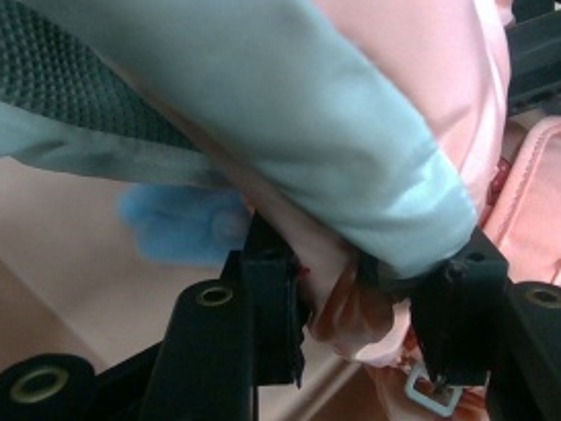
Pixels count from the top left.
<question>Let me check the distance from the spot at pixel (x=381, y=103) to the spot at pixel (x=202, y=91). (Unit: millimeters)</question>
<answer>25 millimeters</answer>
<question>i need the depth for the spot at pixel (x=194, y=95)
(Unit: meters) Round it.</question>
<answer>0.06 meters</answer>
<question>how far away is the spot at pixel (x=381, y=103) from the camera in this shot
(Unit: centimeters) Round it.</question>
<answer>6 centimeters</answer>
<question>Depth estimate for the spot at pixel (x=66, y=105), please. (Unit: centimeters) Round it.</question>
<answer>10 centimeters</answer>
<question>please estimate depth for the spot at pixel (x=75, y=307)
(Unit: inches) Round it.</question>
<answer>7 inches</answer>
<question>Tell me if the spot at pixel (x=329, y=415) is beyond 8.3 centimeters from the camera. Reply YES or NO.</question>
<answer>YES</answer>
